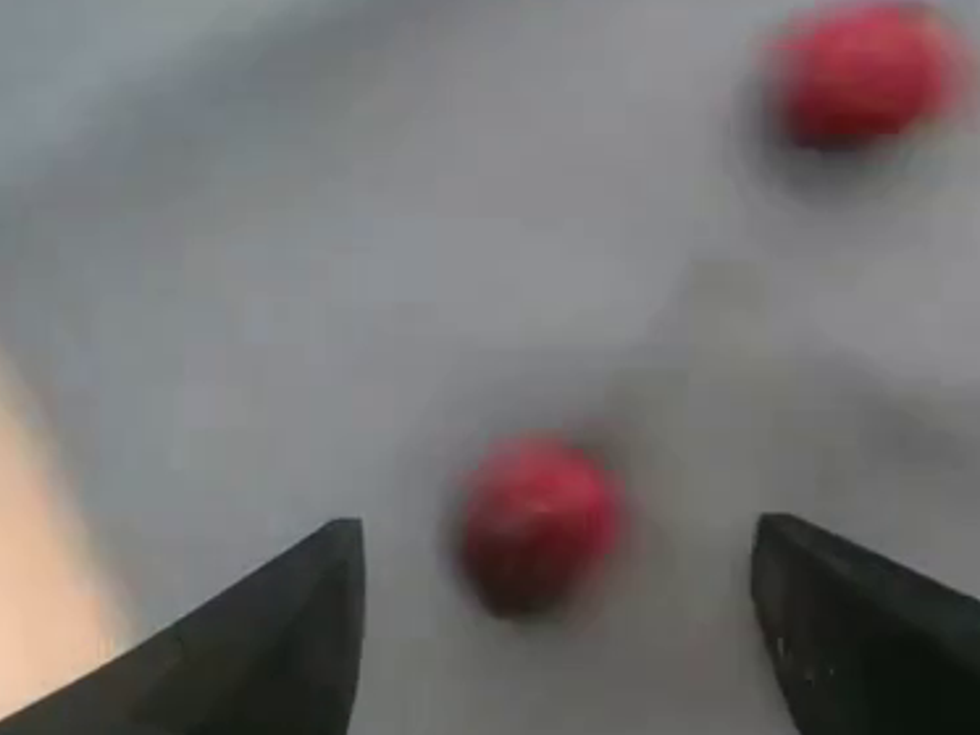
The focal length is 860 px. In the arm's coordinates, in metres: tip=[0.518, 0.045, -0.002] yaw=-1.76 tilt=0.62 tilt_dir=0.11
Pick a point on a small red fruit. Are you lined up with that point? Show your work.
Small red fruit: at (534, 526)
Where the gripper would land if lowered vertically: (563, 545)
Offset right in the image ≈ -0.004 m
Offset up in the image ≈ 0.002 m
Image right, in the arm's axes = (cos(yaw), sin(yaw)) = (cos(-1.76), sin(-1.76)) = (-0.188, -0.982)
Image up, in the arm's axes = (-sin(yaw), cos(yaw)) = (0.982, -0.188)
Move = offset right · image right + offset up · image up = -0.004 · (-0.188, -0.982) + 0.002 · (0.982, -0.188) = (0.003, 0.004) m
Goal = tip + move = (0.518, 0.045) + (0.003, 0.004) = (0.521, 0.049) m
Length of the move = √(0.003² + 0.004²) = 0.005 m
Lined up (within 0.02 m)? 0.005 < 0.02, so yes
